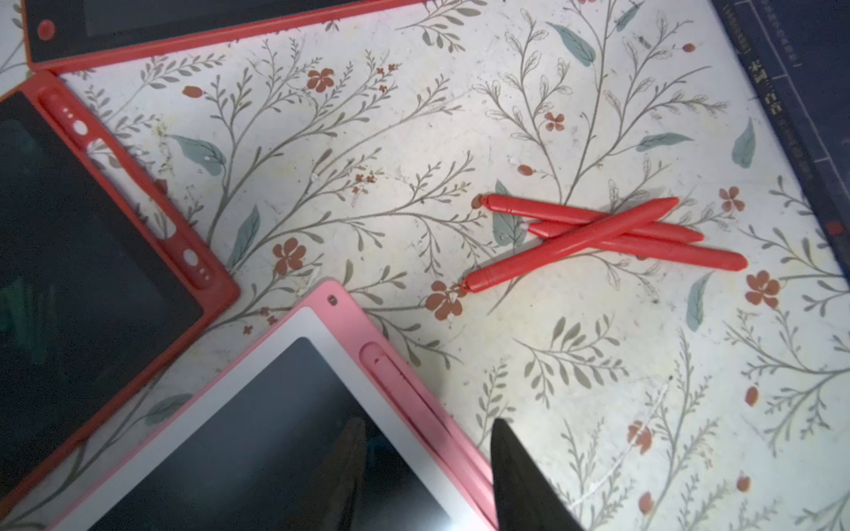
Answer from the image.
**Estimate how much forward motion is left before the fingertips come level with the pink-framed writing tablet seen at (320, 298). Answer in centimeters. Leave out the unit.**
4.9

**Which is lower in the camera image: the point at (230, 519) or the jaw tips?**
the point at (230, 519)

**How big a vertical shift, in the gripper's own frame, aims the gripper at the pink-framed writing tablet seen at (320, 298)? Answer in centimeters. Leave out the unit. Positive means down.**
-1.6

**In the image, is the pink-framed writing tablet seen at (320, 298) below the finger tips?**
no

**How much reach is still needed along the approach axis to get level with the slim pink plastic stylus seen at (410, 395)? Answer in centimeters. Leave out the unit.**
2.8

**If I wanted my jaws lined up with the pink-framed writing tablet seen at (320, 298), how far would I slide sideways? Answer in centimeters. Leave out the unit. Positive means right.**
-4.6

